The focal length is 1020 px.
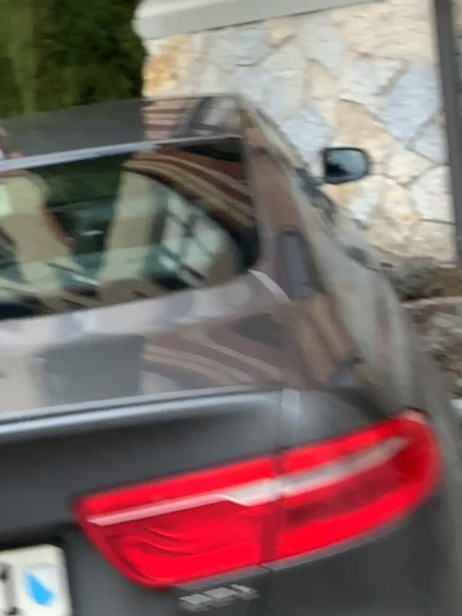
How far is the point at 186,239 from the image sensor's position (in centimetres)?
202

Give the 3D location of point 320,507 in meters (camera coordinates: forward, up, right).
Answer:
(1.41, -0.27, 0.12)

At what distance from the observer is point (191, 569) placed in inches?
54.6

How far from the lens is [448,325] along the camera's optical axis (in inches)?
167

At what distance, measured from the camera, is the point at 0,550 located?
4.62 ft

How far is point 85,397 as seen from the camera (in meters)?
1.39

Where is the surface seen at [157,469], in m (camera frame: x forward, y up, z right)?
(1.35, -0.21, -0.10)

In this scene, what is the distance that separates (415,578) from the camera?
159cm

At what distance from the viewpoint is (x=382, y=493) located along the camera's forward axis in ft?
4.81

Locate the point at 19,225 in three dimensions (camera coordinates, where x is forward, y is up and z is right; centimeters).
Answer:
(206, 17, -43)

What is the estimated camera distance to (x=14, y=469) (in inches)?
53.0

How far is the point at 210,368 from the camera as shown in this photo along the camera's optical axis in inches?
59.2
